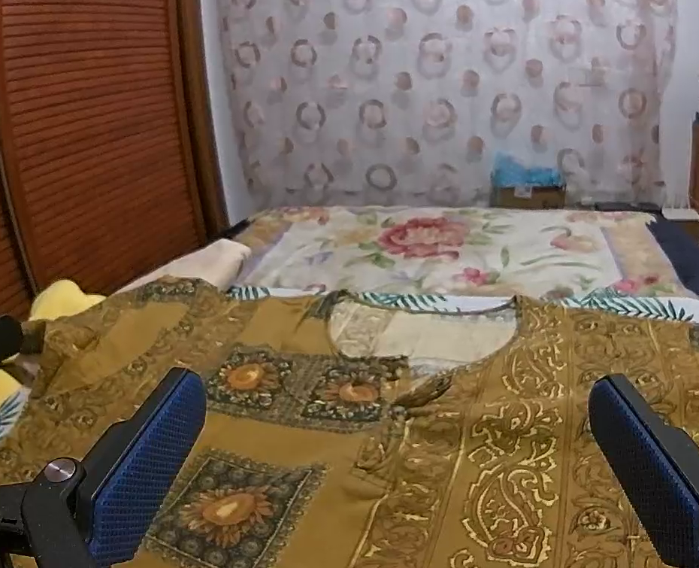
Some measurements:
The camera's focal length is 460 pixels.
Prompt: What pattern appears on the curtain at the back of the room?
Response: The curtain is patterned with rings and dots in pinkish-brown tones.

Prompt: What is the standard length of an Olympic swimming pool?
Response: An Olympic swimming pool is 50 metres long.

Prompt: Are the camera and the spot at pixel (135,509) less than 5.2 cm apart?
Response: No.

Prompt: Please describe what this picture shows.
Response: The picture shows two blue-padded gripper fingers in front of a spread-out mustard-brown patterned garment, with a floral-covered bed, a curtain and reddish-brown slatted doors beyond.

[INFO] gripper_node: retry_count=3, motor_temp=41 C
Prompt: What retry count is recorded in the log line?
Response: The recorded retry count is 3.

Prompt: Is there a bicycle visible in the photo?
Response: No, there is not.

